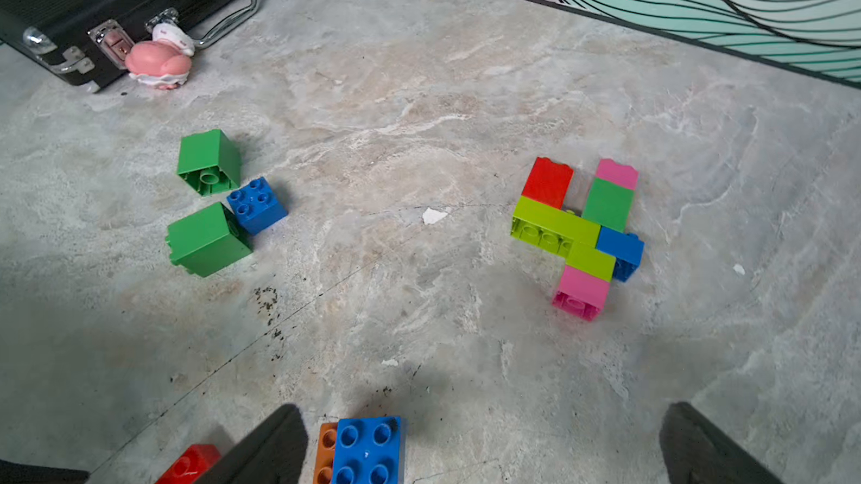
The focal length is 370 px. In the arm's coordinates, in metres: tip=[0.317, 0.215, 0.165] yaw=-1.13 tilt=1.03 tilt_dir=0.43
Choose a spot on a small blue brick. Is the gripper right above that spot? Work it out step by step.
Small blue brick: pixel (257, 204)
Going straight down, the gripper lands at: (473, 447)
Gap right in the picture ≈ -0.177 m
Gap up in the picture ≈ 0.157 m
Picture right, in the arm's axes = (cos(yaw), sin(yaw)) = (cos(-1.13), sin(-1.13)) = (0.427, -0.904)
Picture up, in the arm's axes = (-sin(yaw), cos(yaw)) = (0.904, 0.427)
Move = gap right × picture right + gap up × picture up = -0.177 × (0.427, -0.904) + 0.157 × (0.904, 0.427) = (0.066, 0.227) m
Goal = tip + move = (0.317, 0.215) + (0.066, 0.227) = (0.383, 0.442) m
Distance to move = √(0.066² + 0.227²) = 0.236 m
Lined up (within 0.02 m)? 0.236 ≥ 0.02, so no
